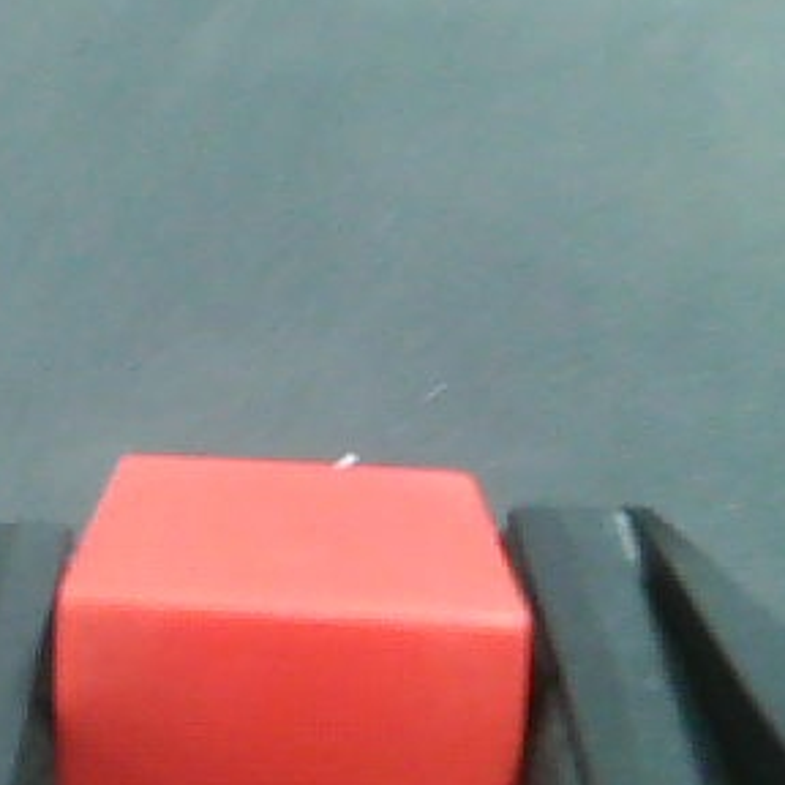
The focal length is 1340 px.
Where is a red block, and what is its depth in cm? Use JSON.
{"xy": [293, 644], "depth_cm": 9.7}
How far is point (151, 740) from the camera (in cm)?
9.9
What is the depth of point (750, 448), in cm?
43.4
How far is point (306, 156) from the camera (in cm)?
56.8
